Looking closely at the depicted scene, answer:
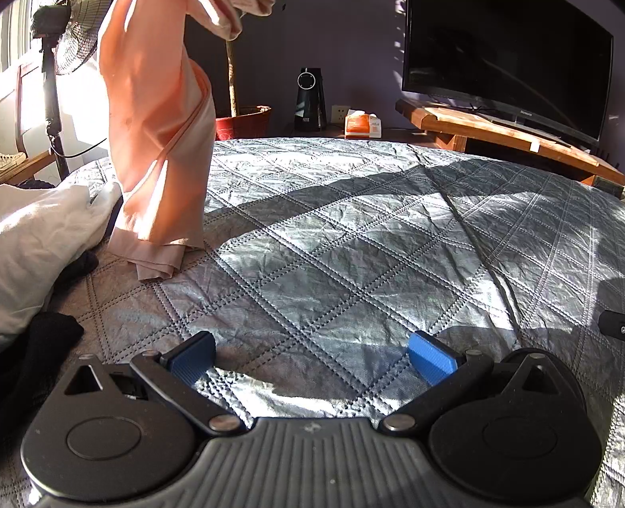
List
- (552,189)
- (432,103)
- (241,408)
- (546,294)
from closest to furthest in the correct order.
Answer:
(241,408)
(546,294)
(552,189)
(432,103)

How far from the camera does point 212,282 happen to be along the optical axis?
19.4 cm

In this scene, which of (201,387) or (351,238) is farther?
(351,238)

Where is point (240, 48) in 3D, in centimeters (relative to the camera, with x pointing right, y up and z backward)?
(-30.2, 88.3, -101.6)

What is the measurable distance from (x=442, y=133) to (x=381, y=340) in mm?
1012

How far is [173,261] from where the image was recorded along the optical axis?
0.196 metres

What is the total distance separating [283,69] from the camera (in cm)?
107.7

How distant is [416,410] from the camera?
0.061 meters

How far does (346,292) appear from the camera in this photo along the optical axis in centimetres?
18.7

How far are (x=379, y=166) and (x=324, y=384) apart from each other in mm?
311

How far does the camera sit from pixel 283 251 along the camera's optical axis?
223 mm

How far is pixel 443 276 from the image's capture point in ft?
0.657

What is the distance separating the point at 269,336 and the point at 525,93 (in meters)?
1.290

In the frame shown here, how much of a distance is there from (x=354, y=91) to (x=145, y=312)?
4.087 ft

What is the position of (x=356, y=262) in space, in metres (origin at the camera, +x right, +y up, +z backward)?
(0.031, -0.006, -0.212)

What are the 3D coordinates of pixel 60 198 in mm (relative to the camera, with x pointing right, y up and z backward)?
(-246, 58, -208)

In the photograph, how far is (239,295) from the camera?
0.184 metres

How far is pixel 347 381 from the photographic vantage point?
0.136 meters

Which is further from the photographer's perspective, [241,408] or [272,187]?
[272,187]

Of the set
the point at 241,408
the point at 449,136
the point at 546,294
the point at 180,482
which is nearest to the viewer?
the point at 180,482

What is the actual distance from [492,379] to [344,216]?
207mm

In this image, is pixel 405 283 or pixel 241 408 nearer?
pixel 241 408

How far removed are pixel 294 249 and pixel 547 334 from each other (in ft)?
0.652
